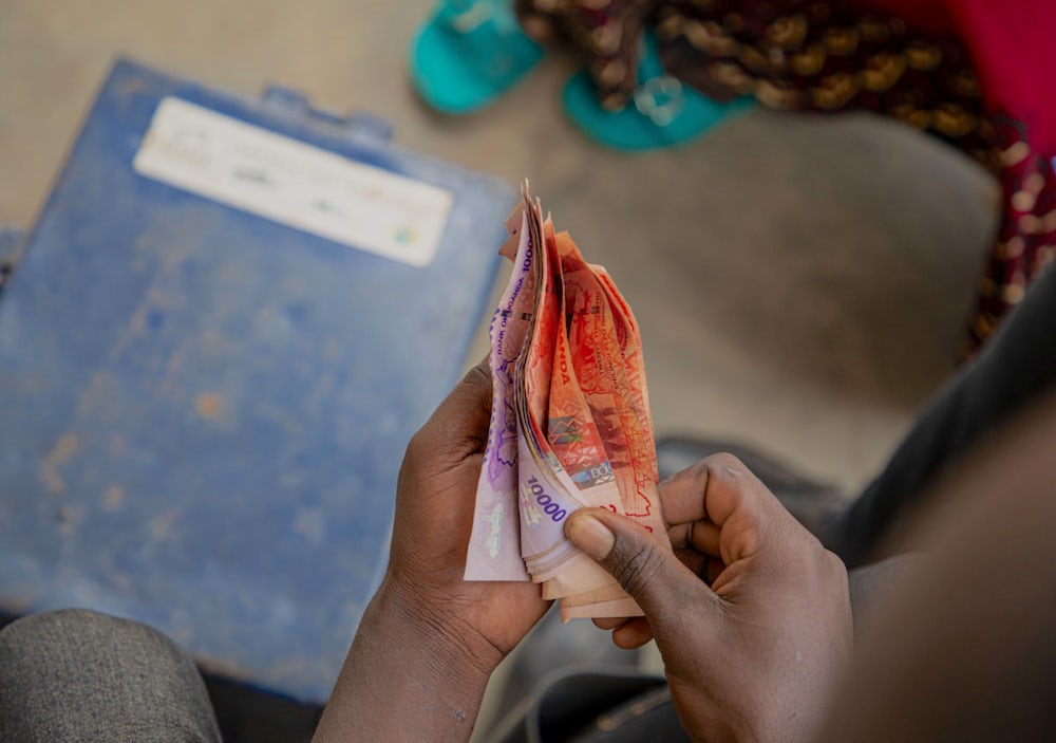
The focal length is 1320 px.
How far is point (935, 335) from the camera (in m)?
1.044
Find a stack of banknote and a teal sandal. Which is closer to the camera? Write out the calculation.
Stack of banknote: at (561, 421), depth ≈ 46.2 cm
Teal sandal: at (646, 109), depth ≈ 100.2 cm
Comparison: 46.2 < 100.2
Closer to the camera: stack of banknote
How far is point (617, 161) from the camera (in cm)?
102.2
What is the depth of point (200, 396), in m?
0.648
